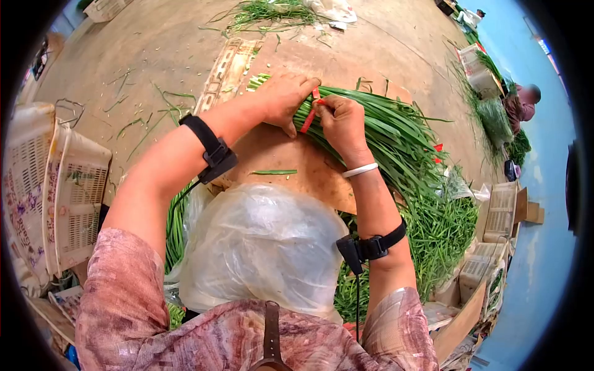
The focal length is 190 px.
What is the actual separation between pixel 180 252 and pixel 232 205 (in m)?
0.332

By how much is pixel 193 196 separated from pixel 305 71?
0.455m

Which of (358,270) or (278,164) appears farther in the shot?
(278,164)

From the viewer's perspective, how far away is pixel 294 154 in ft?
1.264

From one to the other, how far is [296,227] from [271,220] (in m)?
0.044

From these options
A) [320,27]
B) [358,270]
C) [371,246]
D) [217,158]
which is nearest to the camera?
[217,158]

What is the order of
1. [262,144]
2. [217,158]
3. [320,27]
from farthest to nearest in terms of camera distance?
[320,27], [262,144], [217,158]

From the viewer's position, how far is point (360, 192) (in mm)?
272

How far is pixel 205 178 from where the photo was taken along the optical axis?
0.273m

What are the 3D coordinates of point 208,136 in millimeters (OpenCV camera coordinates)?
(-104, -65, 216)

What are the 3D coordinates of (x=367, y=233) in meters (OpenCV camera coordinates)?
(0.117, 0.071, 0.270)

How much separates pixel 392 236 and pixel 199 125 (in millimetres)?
313

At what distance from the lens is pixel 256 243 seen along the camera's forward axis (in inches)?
11.79

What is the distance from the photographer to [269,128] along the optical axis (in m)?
0.375

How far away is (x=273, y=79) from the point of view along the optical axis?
0.304 meters

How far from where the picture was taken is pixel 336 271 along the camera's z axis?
0.347 meters

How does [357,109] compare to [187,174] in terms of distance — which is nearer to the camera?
[187,174]

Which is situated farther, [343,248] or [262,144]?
[262,144]

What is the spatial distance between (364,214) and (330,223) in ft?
0.274

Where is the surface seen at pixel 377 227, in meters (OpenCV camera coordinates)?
(0.129, 0.060, 0.259)

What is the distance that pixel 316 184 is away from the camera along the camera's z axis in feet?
1.277

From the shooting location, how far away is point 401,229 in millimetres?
252

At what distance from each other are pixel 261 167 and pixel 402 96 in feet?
1.482
